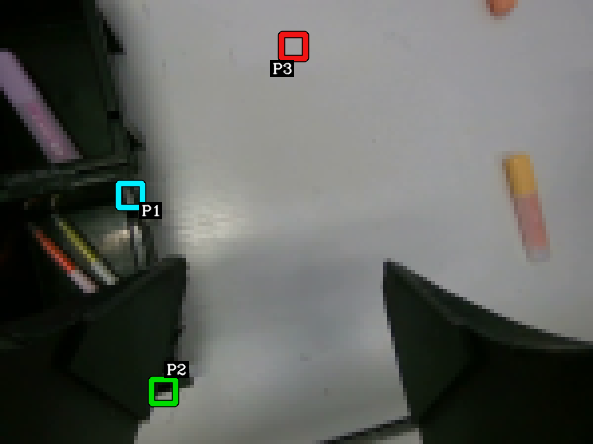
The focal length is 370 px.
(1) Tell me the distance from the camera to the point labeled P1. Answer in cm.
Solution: Estimated at 25.3 centimeters.
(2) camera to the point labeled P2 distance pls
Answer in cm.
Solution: 29.4 centimeters or so.
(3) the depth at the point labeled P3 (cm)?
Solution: I'd say 35.9 centimeters.
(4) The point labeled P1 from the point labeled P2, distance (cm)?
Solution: Straight line: 16.2 centimeters.
